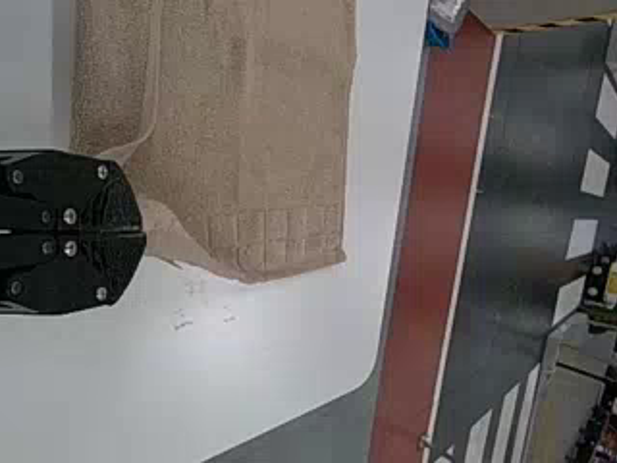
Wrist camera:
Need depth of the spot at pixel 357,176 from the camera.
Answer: 0.483 m
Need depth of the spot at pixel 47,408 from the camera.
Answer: 0.267 m
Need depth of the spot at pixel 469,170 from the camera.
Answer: 2.860 m
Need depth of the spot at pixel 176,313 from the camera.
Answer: 0.332 m
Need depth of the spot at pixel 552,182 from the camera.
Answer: 4.610 m
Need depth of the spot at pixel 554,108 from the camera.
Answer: 4.192 m
